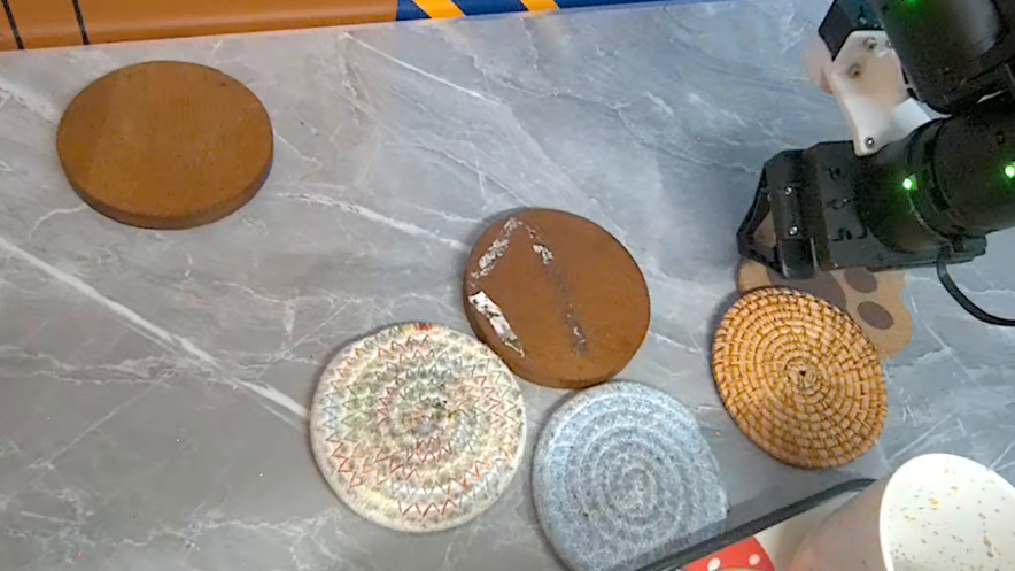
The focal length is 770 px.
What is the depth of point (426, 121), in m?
0.502
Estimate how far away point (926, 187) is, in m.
0.370
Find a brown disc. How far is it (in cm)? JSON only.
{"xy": [163, 141], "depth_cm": 42.8}
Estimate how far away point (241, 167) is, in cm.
43.3
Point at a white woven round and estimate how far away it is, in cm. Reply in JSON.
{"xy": [416, 400], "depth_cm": 39.2}
